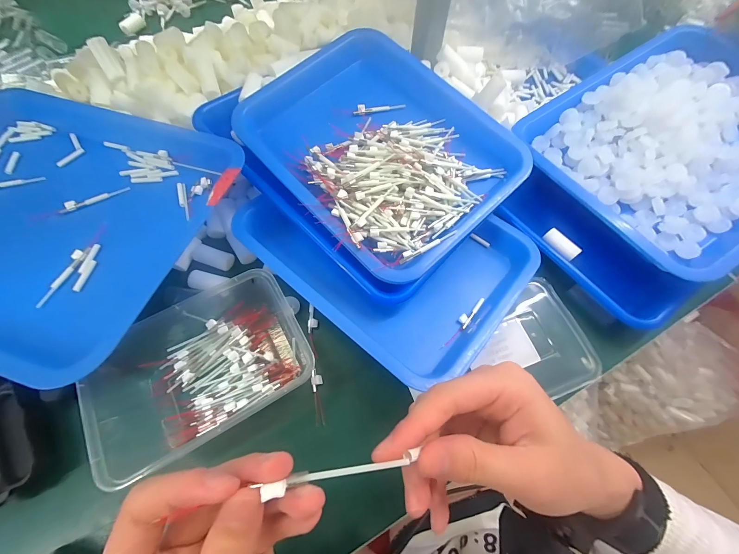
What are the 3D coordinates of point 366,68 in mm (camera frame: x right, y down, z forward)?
(-3, -258, 386)

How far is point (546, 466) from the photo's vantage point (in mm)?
144

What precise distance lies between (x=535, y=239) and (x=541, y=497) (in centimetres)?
27.7

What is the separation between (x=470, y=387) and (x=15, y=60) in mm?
815

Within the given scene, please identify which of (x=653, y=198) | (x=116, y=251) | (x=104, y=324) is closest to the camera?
(x=104, y=324)

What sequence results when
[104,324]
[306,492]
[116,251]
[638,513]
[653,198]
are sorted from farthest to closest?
[653,198] → [116,251] → [104,324] → [638,513] → [306,492]

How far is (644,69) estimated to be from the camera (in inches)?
15.91

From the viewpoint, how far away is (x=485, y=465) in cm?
14.0

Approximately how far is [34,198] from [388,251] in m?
0.375

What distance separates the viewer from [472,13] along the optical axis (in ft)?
1.553

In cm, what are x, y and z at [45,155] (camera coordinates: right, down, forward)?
(-36.7, -13.7, 35.3)

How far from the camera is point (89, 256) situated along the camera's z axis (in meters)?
0.291

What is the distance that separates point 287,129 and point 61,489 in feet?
1.321

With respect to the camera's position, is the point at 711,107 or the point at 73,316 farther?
the point at 711,107

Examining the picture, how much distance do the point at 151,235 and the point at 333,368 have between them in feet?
0.740

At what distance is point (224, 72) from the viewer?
39.1cm

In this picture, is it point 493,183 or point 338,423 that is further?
point 493,183

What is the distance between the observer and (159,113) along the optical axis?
0.368m

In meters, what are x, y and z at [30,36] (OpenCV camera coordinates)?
(-0.587, -0.416, 0.539)

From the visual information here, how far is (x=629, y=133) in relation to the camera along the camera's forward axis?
37.1 centimetres

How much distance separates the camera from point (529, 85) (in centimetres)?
50.1

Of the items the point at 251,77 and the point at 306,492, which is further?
the point at 251,77

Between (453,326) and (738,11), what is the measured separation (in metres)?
0.550
